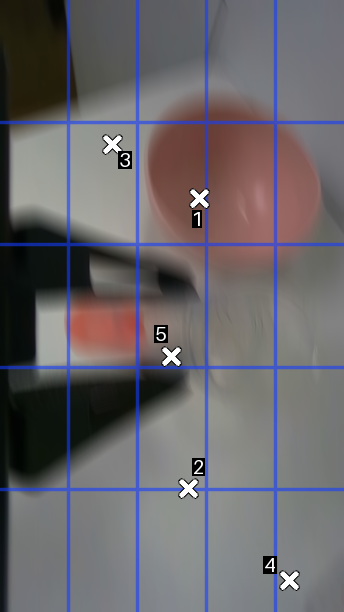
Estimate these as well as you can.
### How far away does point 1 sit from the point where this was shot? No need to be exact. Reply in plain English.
The camera is 315 millimetres from point 1.

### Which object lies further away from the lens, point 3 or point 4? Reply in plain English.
Point 3 is the more distant one.

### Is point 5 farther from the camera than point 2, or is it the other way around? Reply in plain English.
Point 2 is the farther one.

